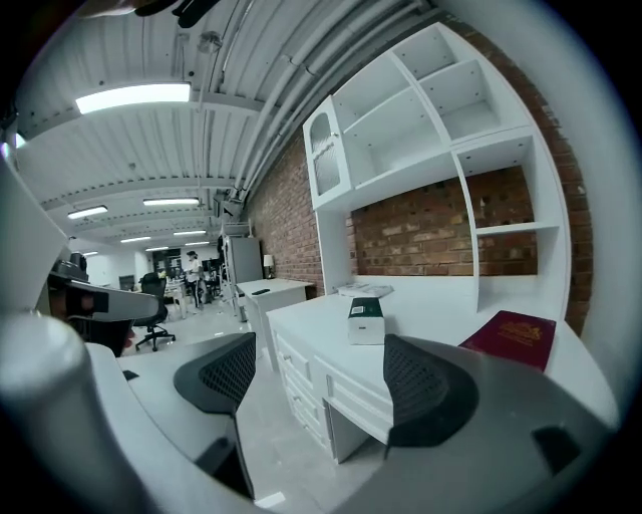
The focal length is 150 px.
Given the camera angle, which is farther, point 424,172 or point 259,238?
point 259,238

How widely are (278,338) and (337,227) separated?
0.717m

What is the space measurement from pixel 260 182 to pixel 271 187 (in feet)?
2.247

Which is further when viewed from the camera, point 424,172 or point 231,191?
point 231,191

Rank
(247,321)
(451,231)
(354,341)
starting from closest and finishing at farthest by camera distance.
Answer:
(354,341) < (451,231) < (247,321)

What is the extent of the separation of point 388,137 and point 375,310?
0.861m

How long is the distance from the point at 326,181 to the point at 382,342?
76.4 centimetres

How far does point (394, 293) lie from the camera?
0.709 m

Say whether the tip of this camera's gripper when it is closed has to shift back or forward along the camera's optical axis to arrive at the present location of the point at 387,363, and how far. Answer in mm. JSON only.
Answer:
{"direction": "back", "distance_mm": 34}

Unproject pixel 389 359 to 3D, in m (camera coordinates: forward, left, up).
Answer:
(0.071, -0.041, -0.056)

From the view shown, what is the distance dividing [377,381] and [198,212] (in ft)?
17.658

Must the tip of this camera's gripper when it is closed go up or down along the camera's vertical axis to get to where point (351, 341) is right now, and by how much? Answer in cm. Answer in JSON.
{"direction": "down", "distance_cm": 15.0}

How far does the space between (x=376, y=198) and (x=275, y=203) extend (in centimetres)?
172.9

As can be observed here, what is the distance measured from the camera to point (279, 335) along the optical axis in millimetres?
578

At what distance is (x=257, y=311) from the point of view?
1.298 meters

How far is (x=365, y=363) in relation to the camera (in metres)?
0.273

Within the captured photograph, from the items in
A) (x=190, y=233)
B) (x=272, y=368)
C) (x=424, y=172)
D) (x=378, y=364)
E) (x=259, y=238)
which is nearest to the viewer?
(x=378, y=364)

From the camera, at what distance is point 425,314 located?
0.423 meters

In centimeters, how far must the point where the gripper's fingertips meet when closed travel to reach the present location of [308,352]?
35.0

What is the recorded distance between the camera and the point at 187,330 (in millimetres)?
1996

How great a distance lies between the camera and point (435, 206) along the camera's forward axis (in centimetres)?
60.1

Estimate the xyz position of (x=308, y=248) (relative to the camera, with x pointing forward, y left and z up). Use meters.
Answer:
(1.520, 0.084, 0.123)

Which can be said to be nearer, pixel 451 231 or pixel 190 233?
pixel 451 231

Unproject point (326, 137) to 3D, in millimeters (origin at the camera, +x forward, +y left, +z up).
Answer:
(697, -54, 683)

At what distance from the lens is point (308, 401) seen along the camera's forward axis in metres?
0.437

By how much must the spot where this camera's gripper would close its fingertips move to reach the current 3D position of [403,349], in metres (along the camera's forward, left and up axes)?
(-0.044, -0.050, 0.009)

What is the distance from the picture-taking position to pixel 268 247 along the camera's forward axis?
2.488 meters
